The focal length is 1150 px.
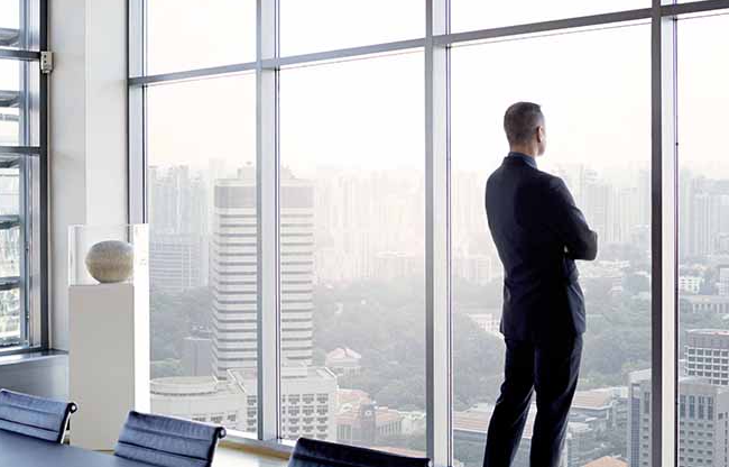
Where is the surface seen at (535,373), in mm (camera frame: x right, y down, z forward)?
(735, 600, 4903)

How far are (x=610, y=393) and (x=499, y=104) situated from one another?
1.57 meters

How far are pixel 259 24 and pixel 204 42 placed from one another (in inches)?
24.1

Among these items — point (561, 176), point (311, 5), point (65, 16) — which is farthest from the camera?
point (65, 16)

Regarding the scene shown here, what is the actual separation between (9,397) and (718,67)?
323 cm

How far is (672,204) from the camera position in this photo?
5.15m

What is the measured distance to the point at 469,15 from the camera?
5927 millimetres

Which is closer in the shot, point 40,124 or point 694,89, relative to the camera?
point 694,89

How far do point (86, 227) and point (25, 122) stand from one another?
1491mm

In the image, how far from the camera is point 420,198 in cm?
627

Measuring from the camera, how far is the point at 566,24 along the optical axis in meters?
5.45

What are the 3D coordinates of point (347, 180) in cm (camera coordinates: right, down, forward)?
(-10, -31, 670)

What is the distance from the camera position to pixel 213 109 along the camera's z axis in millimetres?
7529

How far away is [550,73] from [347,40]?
143 cm

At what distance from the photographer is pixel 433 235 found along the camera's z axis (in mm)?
6101

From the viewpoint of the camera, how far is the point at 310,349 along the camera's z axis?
6940 mm

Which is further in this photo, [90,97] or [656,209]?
[90,97]

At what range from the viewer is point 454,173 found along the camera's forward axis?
610 cm

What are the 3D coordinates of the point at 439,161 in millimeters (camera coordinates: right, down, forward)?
(397, -384, 6108)

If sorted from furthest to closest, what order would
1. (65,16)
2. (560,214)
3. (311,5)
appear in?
1. (65,16)
2. (311,5)
3. (560,214)

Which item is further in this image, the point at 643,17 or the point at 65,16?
the point at 65,16

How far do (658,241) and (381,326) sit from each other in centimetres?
188

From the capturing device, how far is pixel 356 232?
6.63 metres
